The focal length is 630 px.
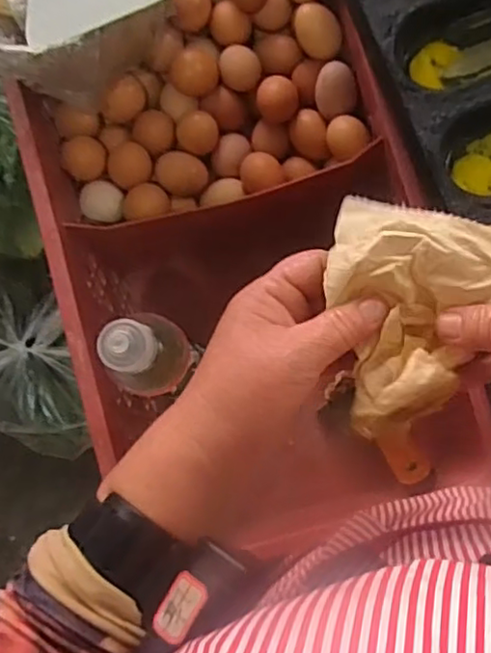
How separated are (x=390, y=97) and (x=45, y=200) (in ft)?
1.015

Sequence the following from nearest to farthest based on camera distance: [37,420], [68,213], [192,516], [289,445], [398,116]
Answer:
[192,516] < [398,116] < [68,213] < [289,445] < [37,420]

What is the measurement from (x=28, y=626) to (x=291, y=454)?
1.391 feet

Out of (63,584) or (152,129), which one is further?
(152,129)

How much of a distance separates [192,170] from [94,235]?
11.7 centimetres

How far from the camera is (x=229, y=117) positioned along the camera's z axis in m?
0.676

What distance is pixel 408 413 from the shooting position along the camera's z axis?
12.38 inches

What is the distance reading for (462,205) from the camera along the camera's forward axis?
1.594ft

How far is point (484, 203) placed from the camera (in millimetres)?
480

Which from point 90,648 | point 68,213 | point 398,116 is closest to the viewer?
point 90,648

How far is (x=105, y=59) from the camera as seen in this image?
0.575 m

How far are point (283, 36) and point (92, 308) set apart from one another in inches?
13.26

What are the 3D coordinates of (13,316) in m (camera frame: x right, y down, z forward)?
(-0.395, -0.012, 1.166)

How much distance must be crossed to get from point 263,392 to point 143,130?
1.439ft

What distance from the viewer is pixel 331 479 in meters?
0.682

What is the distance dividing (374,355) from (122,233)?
40.0 centimetres

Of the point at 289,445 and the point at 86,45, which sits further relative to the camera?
the point at 289,445

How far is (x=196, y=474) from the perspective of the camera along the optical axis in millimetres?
301

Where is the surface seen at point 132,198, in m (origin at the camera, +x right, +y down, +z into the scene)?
(-0.108, -0.123, 0.660)

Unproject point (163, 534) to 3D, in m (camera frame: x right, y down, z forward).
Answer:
(-0.039, 0.100, 0.303)

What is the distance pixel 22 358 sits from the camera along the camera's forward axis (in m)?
1.155

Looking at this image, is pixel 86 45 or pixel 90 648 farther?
pixel 86 45

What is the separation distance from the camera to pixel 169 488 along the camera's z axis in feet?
0.981
